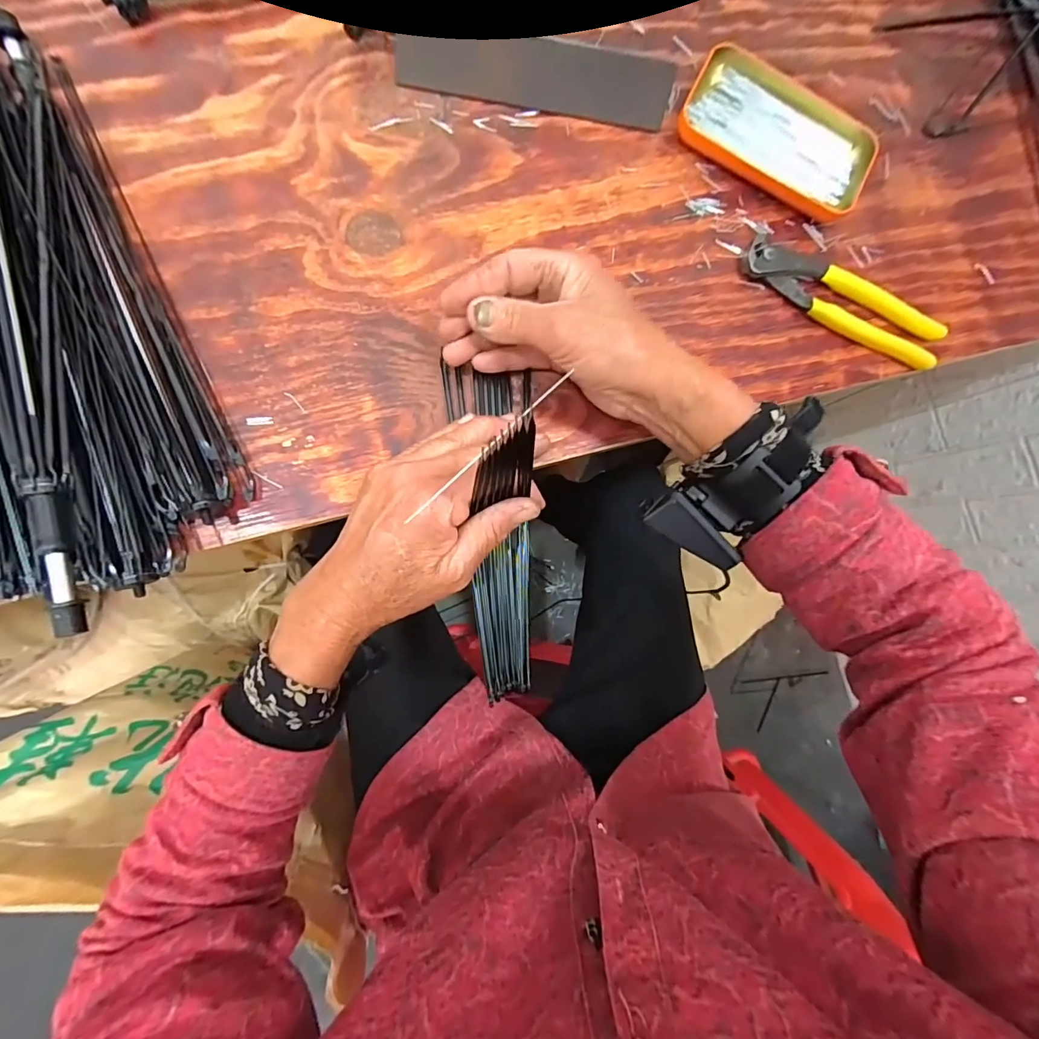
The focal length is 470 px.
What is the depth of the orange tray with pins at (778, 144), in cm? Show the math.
Opposite edges: (693, 83), (865, 183)
Real span across the line of sight ~ 14.9 cm
Span in pixels = sqrt((865 - 693)**2 + (183 - 83)**2) = 199 px
Depth = focal length * real span / span in pixels = 470 * 14.9 / 199 = 35.2 cm
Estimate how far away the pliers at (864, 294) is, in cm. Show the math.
Opposite edges: (743, 254), (936, 359)
Real span across the line of sight ~ 16.3 cm
Span in pixels = sqrt((936 - 743)**2 + (359 - 254)**2) = 220 px
Depth = focal length * real span / span in pixels = 470 * 16.3 / 220 = 34.8 cm
